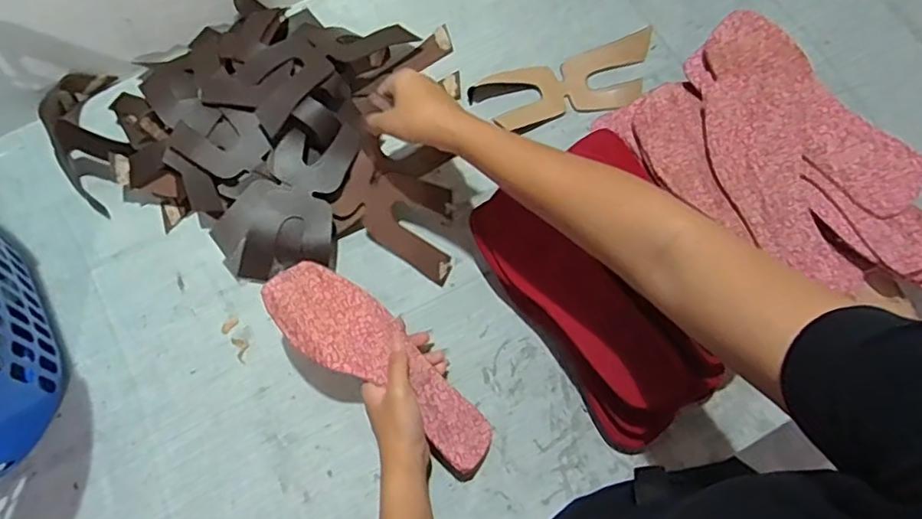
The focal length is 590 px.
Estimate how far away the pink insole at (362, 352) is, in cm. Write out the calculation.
Edge pixels: (275, 275), (490, 447)
Real size ≈ 24.7 cm
Size in the image = √((490 - 275)² + (447 - 275)²) = 275 px
Distance = focal length · real size / size in the image = 590 · 24.7 / 275 = 53.0 cm
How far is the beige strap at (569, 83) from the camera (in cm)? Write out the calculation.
Edge pixels: (471, 88), (651, 33)
Real size ≈ 21.5 cm
Size in the image = √((651 - 471)² + (88 - 33)²) = 188 px
Distance = focal length · real size / size in the image = 590 · 21.5 / 188 = 67.5 cm
